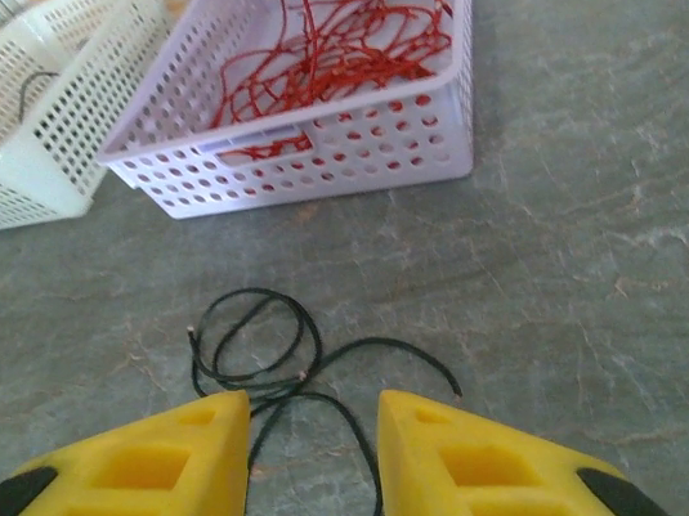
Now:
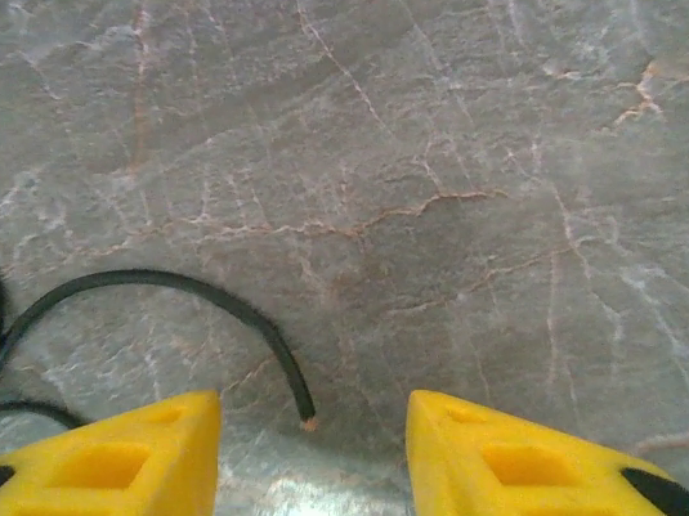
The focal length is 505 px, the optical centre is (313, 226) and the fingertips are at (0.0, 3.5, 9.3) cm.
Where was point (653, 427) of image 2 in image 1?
[633, 429]
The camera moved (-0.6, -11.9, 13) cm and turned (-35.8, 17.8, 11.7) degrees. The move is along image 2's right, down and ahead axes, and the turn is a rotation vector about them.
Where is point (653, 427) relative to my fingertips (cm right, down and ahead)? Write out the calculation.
Match in image 1: (633, 429)
Lens distortion: small
Corrected for the turn = (633, 429) rotated by (35.8, -17.8, -11.7) degrees = (438, 51)
Parallax in y = 51 − 427 = -376 px
Pixels from centre = 51 − 226 = -175 px
Depth = (focal length × move down − pixels from centre × move ahead) ÷ parallax = (505 × (-11.9) − (-175) × 13) ÷ (-376) = (-6009.5 − (-2275)) ÷ (-376) = -3734.5 ÷ (-376) = 9.9 cm
Right of the camera = (x − centre x) × depth ÷ focal length = (653 − 313) × 9.9 ÷ 505 = 6.7 cm
Down from the camera = (y − centre y) × depth ÷ focal length = (427 − 226) × 9.9 ÷ 505 = 3.9 cm
Offset = (right, down, depth) − fingertips = (6.7, 3.9, 9.9) − (0.0, 3.5, 9.3) = (6.7, 0.4, 0.6) cm
Between the fingers? no
